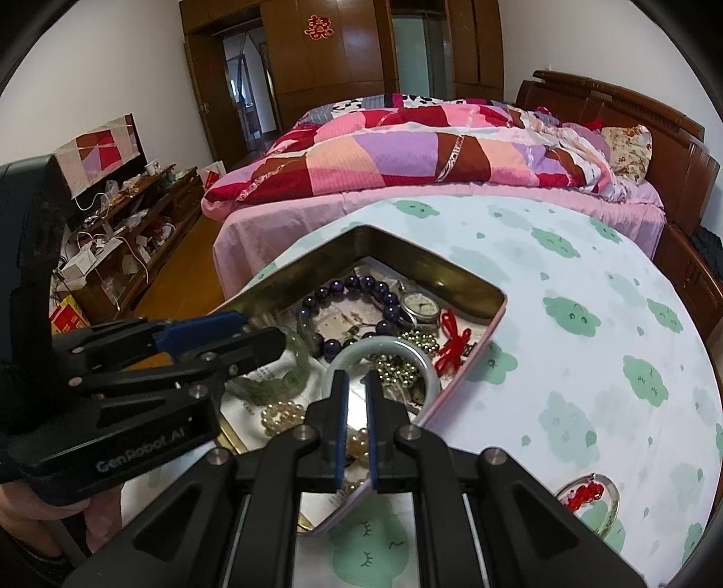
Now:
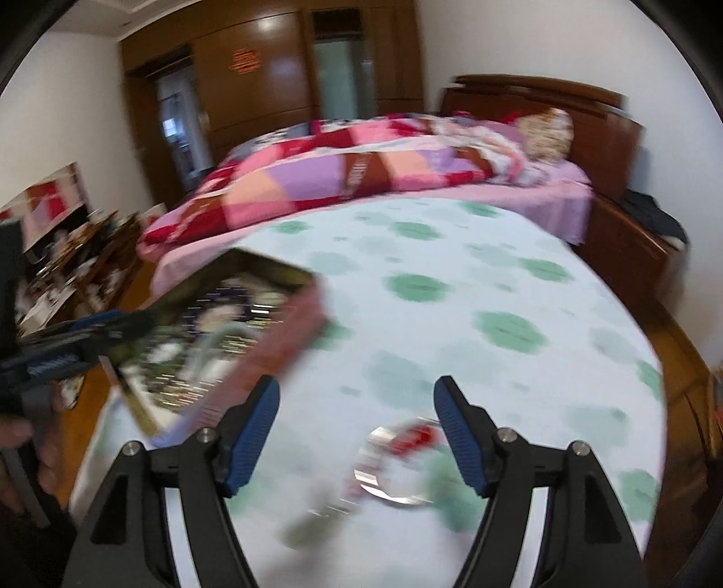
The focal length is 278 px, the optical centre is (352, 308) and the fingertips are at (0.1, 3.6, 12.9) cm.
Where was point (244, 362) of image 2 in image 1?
[436, 405]
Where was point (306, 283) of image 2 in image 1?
[469, 291]
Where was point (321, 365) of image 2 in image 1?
[487, 402]
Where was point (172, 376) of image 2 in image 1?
[284, 401]
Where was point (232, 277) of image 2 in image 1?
[358, 264]
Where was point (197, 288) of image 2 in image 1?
[308, 271]
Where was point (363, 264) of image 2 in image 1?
[511, 274]
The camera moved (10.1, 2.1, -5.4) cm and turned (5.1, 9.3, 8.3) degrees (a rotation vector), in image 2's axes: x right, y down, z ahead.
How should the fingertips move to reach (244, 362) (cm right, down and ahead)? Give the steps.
Same point in image 1: (436, 405)
Lens distortion: too large to triangulate
Depth by eye ≈ 18.2 cm
Right of the camera ≈ -7.6 cm
Down from the camera ≈ 3.7 cm
Offset = (right, down, depth) − fingertips = (-7.6, 3.7, 18.2) − (0.1, 3.6, 12.9) = (-7.7, 0.1, 5.3) cm
Would closing now pinch that exact spot? no
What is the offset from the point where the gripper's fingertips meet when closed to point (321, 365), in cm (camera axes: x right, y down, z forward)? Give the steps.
Same point in image 1: (487, 402)
Lens distortion: too large to triangulate
Depth by eye ≈ 22.4 cm
Right of the camera = (x − centre x) × depth / focal length = (321 − 352) × 22.4 / 278 = -2.5 cm
Down from the camera = (y − centre y) × depth / focal length = (365 − 308) × 22.4 / 278 = 4.6 cm
Offset = (right, down, depth) − fingertips = (-2.5, 4.6, 22.4) − (0.1, 3.6, 12.9) = (-2.6, 1.0, 9.5) cm
Would closing now pinch that exact spot? no
